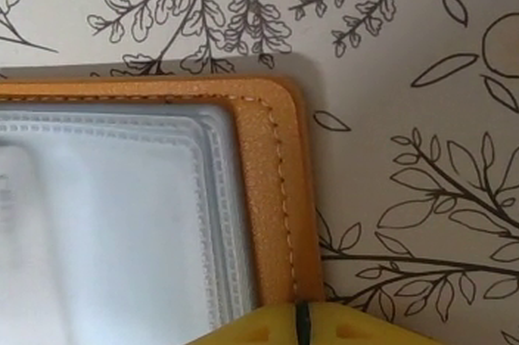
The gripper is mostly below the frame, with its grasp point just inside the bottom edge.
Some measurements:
sideways and up-down end effector shift to the flat orange fold-over card holder at (263, 186)	6 mm to the left / 24 mm up
the flat orange fold-over card holder at (263, 186) forward distance from tips along the gripper's pointing direction	6 mm
